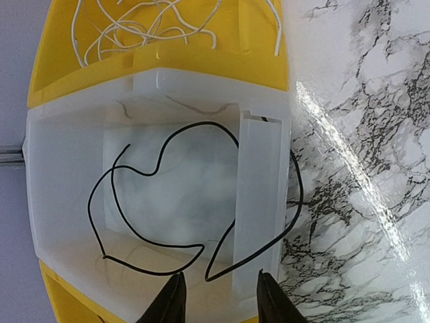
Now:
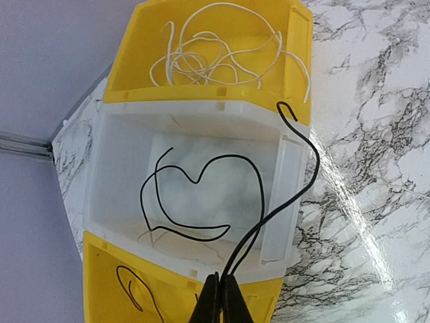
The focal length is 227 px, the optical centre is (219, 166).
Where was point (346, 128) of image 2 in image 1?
[341, 92]
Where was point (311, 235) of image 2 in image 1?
[298, 247]
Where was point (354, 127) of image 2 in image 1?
[353, 90]
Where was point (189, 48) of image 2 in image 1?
[130, 18]
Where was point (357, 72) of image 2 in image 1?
[349, 12]
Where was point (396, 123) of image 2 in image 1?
[414, 81]
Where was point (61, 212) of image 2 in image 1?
hidden
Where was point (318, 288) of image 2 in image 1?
[312, 310]
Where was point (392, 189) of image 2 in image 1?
[412, 178]
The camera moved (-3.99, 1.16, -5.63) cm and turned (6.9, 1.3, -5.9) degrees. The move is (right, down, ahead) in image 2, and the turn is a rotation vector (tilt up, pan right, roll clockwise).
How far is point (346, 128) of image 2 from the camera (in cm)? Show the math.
Same point in image 1: (341, 92)
Lens distortion: too large to triangulate
Depth by eye ≈ 18.2 cm
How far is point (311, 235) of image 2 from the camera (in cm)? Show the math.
Same point in image 1: (298, 247)
Lens distortion: too large to triangulate
Depth by eye ≈ 18.4 cm
